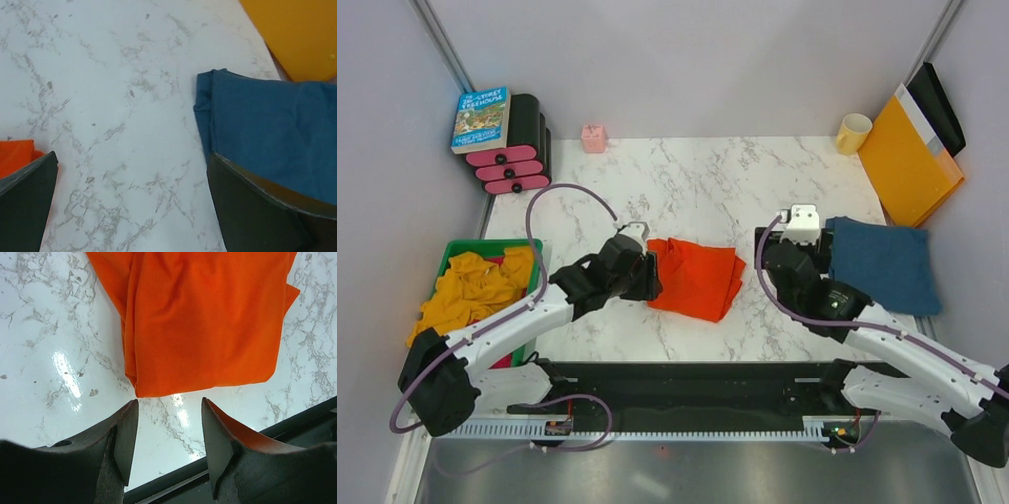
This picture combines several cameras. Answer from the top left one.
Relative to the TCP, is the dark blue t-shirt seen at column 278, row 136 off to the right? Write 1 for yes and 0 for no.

1

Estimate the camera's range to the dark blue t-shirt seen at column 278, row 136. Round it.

40 cm

